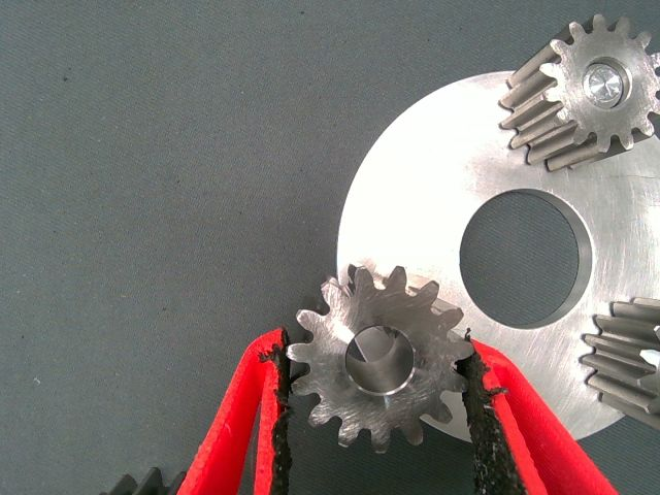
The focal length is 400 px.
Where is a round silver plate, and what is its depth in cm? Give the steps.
Pixel: (443, 159)
Opposite edges: (357, 173), (634, 295)
Size in the image = sqrt((634 - 357)**2 + (295 - 173)**2) = 303 px
Physical size ~ 11.4 cm
Depth = focal length * physical size / size in the image = 400 * 11.4 / 303 = 15.0 cm
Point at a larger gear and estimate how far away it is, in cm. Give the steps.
Pixel: (382, 394)
Opposite edges: (363, 428), (397, 267)
Size in the image = sqrt((397 - 363)**2 + (428 - 267)**2) = 165 px
Physical size ~ 3.5 cm
Depth = focal length * physical size / size in the image = 400 * 3.5 / 165 = 8.5 cm
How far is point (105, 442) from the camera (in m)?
0.142
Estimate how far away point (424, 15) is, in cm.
15.4
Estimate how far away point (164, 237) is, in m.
0.144
